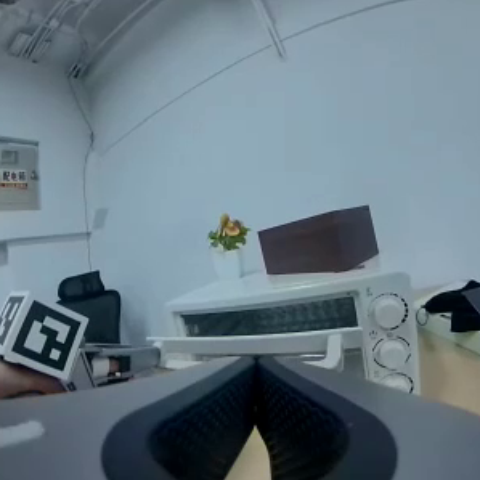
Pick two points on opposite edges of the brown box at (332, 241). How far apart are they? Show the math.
True span ≈ 21.7 cm
Edges: (264, 257), (373, 233)
Apparent span = √((373 - 264)² + (257 - 233)²) = 112 px
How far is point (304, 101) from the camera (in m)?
1.091
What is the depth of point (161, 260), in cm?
153.7
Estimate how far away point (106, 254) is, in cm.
176.6
